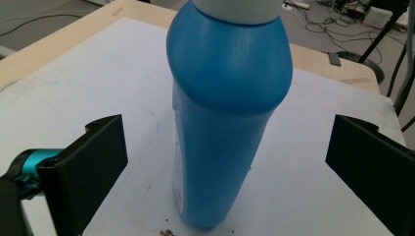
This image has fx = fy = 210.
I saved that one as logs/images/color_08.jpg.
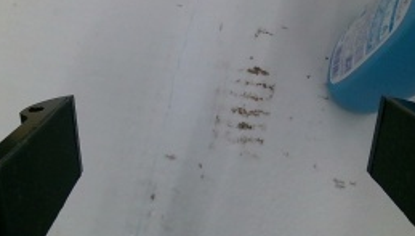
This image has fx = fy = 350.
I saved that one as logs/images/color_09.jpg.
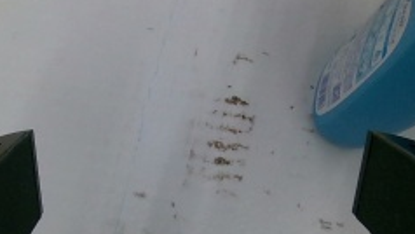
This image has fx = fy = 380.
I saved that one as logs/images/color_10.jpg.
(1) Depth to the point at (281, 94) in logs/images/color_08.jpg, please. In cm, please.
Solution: approximately 7.8 centimetres
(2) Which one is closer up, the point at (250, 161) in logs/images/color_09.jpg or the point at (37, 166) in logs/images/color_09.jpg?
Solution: the point at (37, 166) in logs/images/color_09.jpg
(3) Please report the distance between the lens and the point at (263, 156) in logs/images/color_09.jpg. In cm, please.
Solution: approximately 26.2 centimetres
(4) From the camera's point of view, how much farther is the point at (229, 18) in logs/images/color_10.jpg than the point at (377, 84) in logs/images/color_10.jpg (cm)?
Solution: approximately 9.9 centimetres
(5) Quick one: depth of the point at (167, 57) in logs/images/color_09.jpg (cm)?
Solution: approximately 27.6 centimetres
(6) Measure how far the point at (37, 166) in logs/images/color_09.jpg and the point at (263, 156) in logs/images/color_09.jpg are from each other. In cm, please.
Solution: approximately 19.9 centimetres
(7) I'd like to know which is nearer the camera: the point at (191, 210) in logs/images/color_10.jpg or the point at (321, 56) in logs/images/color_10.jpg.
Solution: the point at (191, 210) in logs/images/color_10.jpg
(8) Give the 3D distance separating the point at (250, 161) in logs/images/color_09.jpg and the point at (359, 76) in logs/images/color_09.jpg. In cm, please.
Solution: approximately 9.5 centimetres
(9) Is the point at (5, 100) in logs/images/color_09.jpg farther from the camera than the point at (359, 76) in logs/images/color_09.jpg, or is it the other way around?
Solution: the point at (5, 100) in logs/images/color_09.jpg
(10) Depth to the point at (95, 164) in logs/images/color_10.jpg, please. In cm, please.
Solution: approximately 25.5 centimetres
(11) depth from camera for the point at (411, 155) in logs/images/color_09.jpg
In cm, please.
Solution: approximately 8.9 centimetres
